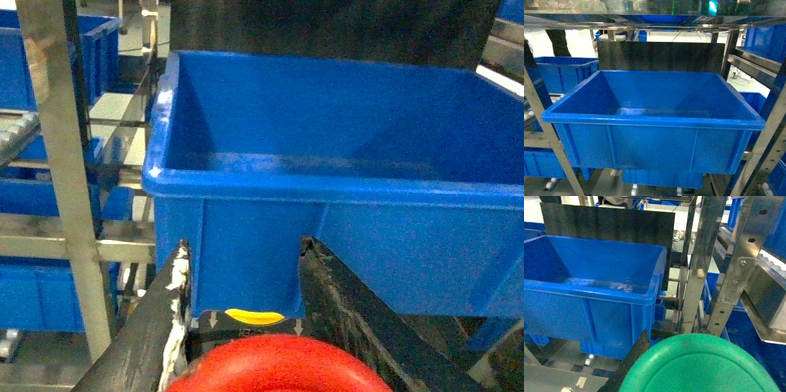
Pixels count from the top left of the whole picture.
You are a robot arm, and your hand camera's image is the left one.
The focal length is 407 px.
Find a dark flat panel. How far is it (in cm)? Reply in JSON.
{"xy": [334, 17], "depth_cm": 57.0}
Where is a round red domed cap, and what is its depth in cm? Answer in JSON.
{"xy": [277, 366], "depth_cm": 6.2}
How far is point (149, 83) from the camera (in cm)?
102.7
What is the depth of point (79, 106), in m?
0.359
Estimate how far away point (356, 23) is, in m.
0.575
